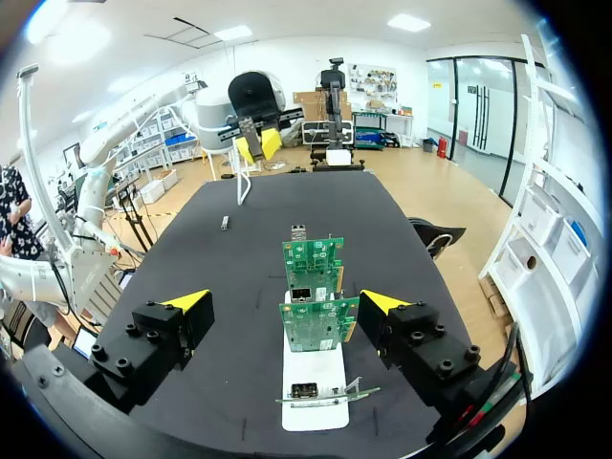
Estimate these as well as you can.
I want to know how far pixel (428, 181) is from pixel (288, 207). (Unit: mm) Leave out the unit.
2684
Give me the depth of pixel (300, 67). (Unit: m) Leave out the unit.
3.095
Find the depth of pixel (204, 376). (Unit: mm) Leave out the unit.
204
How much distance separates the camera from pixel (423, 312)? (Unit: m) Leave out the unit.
0.064
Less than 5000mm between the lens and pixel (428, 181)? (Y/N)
Y
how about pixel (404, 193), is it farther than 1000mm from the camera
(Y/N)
Y
